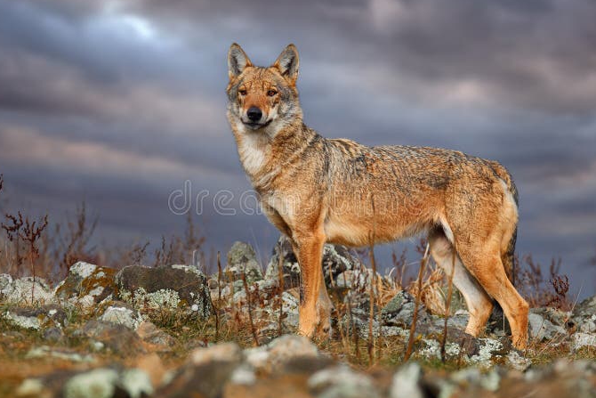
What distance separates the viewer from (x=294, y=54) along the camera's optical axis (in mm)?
7948

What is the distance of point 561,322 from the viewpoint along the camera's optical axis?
1045cm

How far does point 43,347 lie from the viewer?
482 centimetres

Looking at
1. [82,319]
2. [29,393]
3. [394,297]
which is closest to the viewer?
[29,393]

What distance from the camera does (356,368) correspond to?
5.50 meters

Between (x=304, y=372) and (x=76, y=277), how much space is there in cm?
640

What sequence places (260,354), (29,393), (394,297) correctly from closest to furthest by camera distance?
(29,393) < (260,354) < (394,297)

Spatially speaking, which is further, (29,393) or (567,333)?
(567,333)

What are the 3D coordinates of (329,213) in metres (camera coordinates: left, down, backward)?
(-0.42, 0.19, -7.89)

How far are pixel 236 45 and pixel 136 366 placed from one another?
4.85 m

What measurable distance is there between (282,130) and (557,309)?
6.82 meters

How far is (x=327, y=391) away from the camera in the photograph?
116 inches

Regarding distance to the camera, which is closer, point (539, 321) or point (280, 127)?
point (280, 127)

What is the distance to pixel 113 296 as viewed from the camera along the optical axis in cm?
848

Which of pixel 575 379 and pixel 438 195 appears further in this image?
pixel 438 195

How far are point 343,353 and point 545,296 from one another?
773 cm

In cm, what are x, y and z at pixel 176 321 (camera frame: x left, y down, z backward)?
(159, 161, -788)

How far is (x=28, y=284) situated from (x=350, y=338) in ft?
15.0

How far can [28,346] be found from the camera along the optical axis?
5.30 metres

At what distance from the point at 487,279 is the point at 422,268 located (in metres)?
3.59

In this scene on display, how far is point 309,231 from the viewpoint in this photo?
7.51 meters

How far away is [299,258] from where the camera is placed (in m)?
7.54

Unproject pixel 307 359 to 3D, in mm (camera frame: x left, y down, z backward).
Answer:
(-57, 972, -3652)
